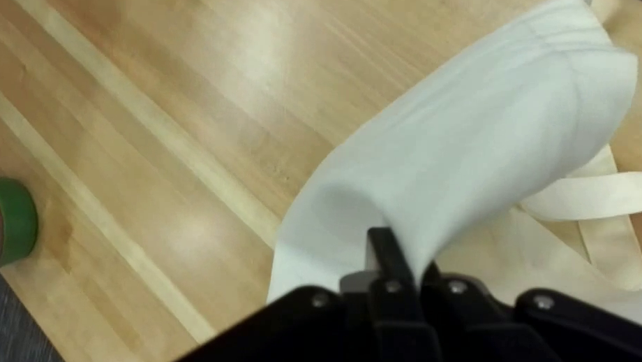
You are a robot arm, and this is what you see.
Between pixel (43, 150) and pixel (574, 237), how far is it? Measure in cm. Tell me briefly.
The real-world distance between pixel (574, 237) and pixel (43, 150) is approximately 54.8 centimeters.

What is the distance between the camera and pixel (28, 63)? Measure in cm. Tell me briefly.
In this image, the depth of pixel (28, 63) is roughly 58.6 centimeters.

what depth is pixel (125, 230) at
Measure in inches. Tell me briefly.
In camera coordinates, pixel (125, 230) has a depth of 20.8 inches.

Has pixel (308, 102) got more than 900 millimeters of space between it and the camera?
No.

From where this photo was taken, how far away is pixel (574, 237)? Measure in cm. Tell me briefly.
Seen from the camera, pixel (574, 237) lies at a depth of 31.9 centimeters.

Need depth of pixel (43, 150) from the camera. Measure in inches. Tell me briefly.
The depth of pixel (43, 150) is 22.9 inches.

